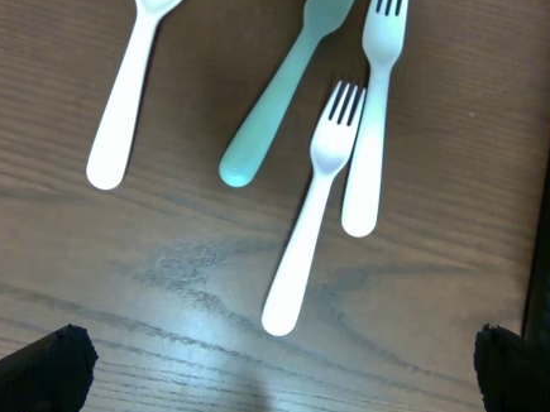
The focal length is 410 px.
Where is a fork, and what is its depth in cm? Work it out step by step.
Pixel: (334, 135)
Endpoints: (277, 336), (348, 85)
Apparent size = sqrt((348 - 277)^2 + (336 - 85)^2) = 261 px
Physical size: about 16.4 cm
Distance = focal length * physical size / apparent size = 410 * 16.4 / 261 = 25.8 cm
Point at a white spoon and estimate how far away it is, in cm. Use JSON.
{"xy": [109, 164], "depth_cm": 24.9}
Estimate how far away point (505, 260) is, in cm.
26.9
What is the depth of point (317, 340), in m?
0.265
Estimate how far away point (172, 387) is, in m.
0.261
